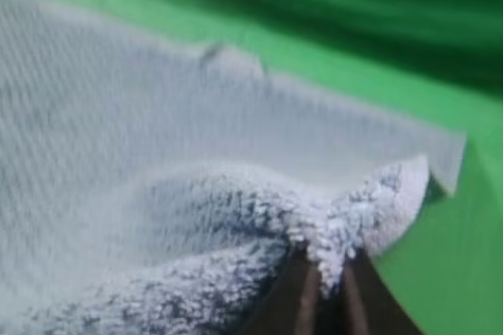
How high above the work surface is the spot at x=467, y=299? It's 0.0 cm up.
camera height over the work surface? The camera is at 36.0 cm.
